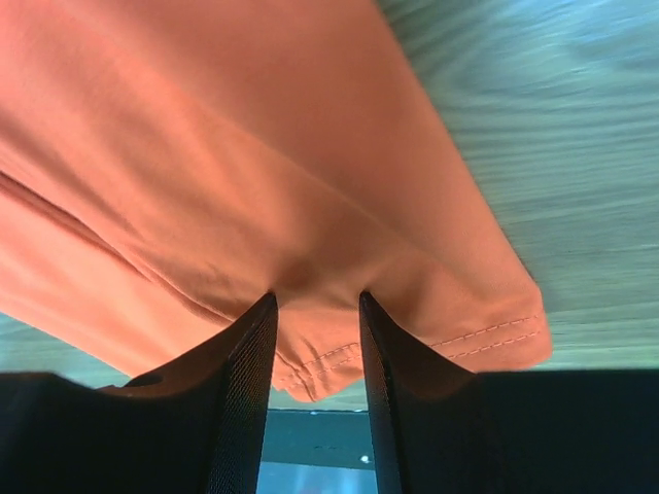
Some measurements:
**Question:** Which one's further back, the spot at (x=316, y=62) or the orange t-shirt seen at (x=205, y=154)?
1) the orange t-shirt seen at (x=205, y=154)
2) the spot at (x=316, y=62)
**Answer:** 1) the orange t-shirt seen at (x=205, y=154)

